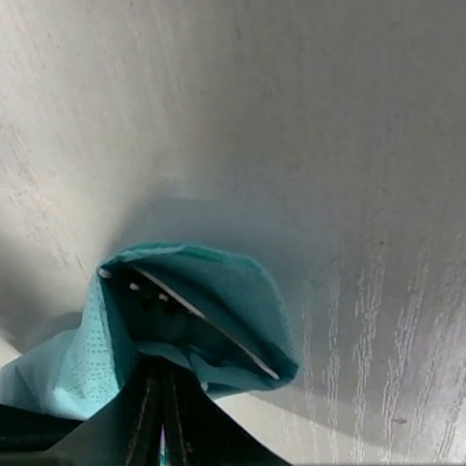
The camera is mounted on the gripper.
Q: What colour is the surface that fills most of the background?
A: The surface is pale grey.
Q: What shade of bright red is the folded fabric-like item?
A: It isn't red; the folded item is teal or blue-green.
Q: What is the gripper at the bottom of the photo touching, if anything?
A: A thin, folded fabric-like item
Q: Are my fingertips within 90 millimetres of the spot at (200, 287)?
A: yes
